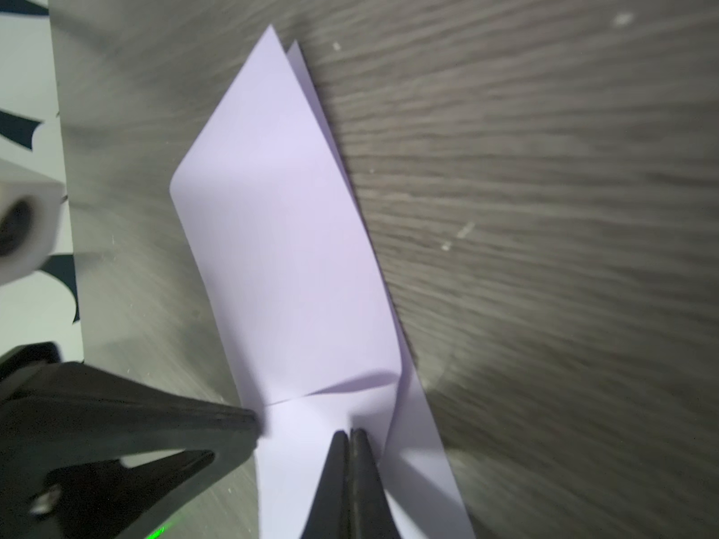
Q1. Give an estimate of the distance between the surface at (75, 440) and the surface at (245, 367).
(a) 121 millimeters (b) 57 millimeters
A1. b

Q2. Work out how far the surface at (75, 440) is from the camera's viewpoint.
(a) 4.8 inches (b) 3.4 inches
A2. b

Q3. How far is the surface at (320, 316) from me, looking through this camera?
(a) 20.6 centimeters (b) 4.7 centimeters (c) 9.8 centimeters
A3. c

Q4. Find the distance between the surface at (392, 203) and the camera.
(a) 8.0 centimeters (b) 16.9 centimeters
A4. a

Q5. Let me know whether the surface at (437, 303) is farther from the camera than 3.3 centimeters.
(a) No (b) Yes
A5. b

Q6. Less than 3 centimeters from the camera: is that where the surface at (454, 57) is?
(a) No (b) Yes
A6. a

